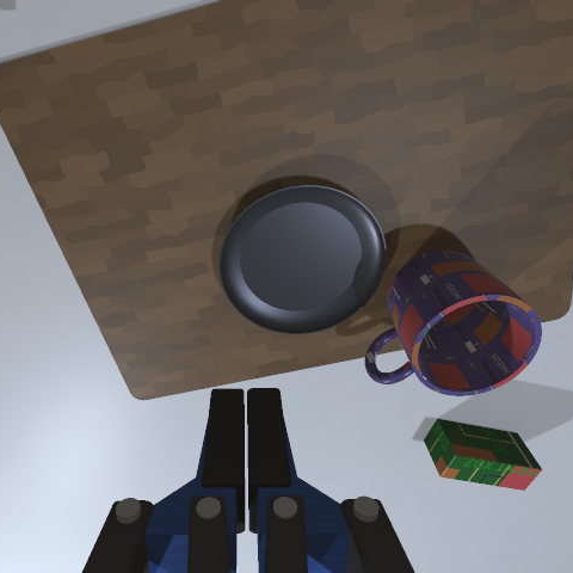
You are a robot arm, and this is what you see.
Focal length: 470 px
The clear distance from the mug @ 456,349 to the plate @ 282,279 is 1.5 cm.
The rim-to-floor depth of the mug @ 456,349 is 7.9 cm.
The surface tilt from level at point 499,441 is 90°.
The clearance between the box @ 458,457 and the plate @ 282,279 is 19.1 cm.
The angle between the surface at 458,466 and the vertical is 90°.
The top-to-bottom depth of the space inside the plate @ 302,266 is 1.2 cm.
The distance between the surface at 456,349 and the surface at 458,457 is 13.5 cm.
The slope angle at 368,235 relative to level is 21°.
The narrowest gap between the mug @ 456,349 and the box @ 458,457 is 12.4 cm.
